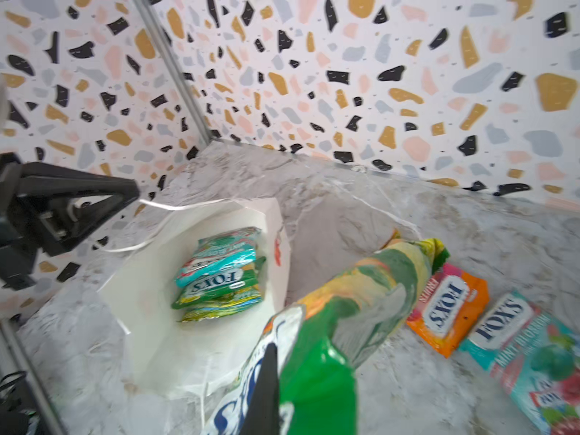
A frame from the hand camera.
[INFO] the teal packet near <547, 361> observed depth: 302 mm
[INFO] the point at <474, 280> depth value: 391 mm
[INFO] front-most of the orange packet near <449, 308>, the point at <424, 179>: the orange packet near <449, 308>
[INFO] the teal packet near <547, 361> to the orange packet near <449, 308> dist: 104 mm
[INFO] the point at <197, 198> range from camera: 689 mm
